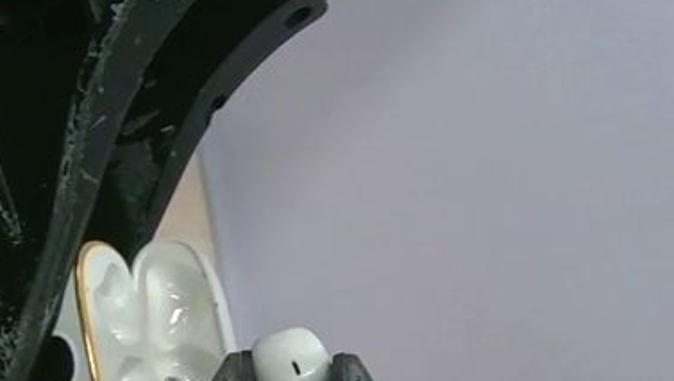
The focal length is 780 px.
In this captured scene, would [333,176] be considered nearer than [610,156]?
No

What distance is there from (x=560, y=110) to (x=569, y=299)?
153mm

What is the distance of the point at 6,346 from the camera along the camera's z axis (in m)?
0.163

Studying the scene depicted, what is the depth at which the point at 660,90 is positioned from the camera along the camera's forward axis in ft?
1.966

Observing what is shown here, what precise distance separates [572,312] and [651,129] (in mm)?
151

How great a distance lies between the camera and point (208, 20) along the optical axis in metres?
0.195

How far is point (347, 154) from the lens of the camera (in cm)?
72.6

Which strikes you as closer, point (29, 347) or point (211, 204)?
point (29, 347)

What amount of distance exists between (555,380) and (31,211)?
512mm

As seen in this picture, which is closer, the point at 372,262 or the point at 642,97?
the point at 642,97

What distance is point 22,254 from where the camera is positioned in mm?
164

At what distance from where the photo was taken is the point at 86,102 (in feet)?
0.509

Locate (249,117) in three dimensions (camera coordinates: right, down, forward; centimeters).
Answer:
(-8.8, -7.2, 78.7)

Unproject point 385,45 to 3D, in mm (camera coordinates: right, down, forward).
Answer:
(44, -132, 729)

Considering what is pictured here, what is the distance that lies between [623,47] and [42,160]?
0.548 meters

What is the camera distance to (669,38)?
60.4cm

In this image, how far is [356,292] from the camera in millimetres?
695

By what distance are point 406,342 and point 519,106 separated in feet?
0.721

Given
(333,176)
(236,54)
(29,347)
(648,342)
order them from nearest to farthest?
(29,347) → (236,54) → (648,342) → (333,176)

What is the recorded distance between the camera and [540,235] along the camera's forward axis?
62.4 cm

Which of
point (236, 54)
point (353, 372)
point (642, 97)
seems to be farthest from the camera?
point (642, 97)

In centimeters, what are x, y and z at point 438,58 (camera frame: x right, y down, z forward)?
(9.0, -11.5, 70.1)
